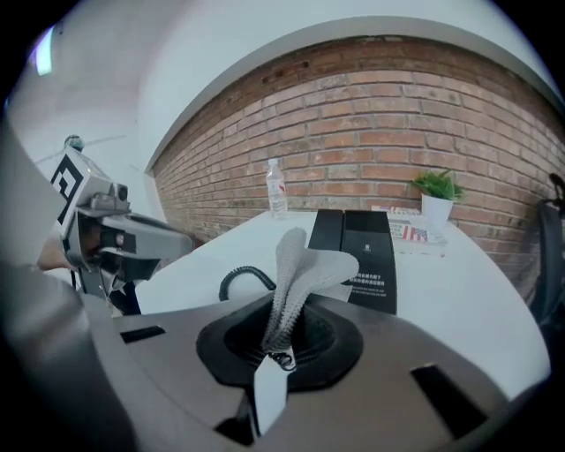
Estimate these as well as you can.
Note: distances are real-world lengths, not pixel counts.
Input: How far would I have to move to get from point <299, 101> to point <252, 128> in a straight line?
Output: 10.1in
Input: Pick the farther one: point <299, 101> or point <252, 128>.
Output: point <252, 128>
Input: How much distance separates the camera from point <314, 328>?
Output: 2.5in
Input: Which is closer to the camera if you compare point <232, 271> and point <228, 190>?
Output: point <232, 271>
